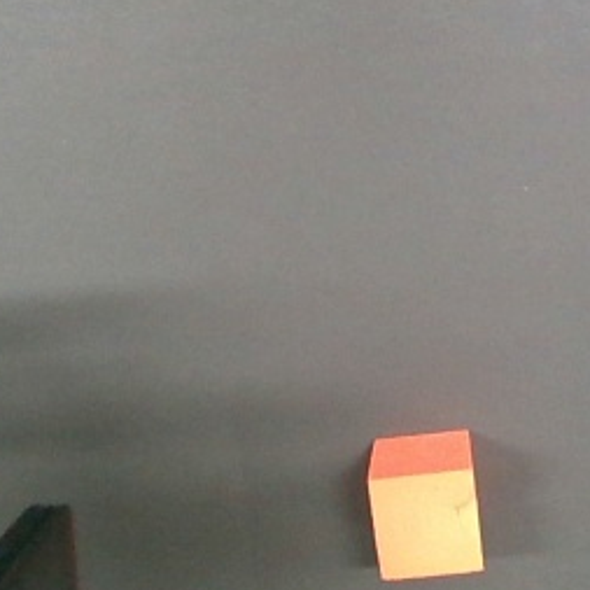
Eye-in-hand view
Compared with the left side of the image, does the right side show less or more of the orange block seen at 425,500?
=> more
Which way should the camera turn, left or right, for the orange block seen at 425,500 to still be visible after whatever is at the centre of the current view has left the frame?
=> right
